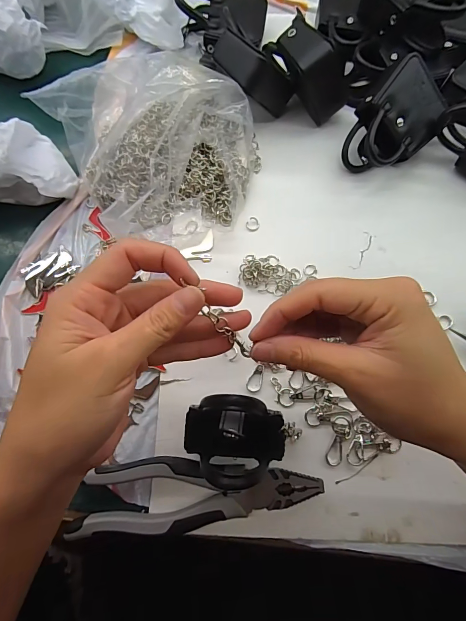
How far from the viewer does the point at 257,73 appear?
1.026ft

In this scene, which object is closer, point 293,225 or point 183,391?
point 183,391

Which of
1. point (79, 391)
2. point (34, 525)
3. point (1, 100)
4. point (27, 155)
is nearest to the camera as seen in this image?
point (79, 391)

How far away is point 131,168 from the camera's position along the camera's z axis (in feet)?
1.100

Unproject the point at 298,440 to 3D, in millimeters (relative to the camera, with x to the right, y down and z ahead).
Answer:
(55, 109, 290)

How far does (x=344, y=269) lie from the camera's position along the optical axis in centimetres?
33.3

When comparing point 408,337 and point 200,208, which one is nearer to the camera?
point 408,337

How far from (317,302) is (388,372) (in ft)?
0.153

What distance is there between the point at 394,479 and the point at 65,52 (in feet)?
1.870

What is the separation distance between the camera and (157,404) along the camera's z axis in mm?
302

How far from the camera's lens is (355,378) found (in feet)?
0.552

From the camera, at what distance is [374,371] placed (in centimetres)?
16.5

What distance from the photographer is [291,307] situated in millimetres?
179

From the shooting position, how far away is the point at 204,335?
0.665 feet

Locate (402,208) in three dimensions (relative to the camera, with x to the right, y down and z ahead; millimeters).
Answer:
(168, -101, 343)

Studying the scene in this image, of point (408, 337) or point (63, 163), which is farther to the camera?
point (63, 163)

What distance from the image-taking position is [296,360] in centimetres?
18.1

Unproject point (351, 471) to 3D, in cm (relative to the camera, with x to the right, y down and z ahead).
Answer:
(9.7, 13.2, 28.3)

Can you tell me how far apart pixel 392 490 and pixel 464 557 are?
0.228 feet

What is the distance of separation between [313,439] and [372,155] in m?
0.260

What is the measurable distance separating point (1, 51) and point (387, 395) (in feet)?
1.574

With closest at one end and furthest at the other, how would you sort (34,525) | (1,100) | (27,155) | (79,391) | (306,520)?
(79,391), (34,525), (306,520), (27,155), (1,100)

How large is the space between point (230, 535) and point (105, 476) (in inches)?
4.29
